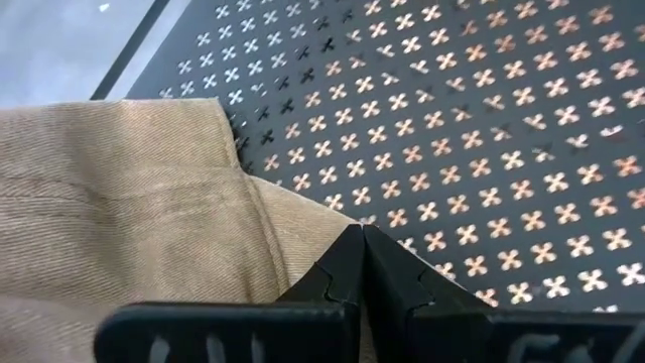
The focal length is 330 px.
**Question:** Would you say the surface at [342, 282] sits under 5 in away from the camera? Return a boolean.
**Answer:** true

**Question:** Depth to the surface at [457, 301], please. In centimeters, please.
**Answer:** about 5.9 cm

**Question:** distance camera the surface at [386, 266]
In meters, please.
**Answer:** about 0.075 m

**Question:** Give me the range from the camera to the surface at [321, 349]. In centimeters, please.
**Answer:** about 3.5 cm

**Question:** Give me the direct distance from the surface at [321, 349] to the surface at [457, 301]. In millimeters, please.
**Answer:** about 34 mm

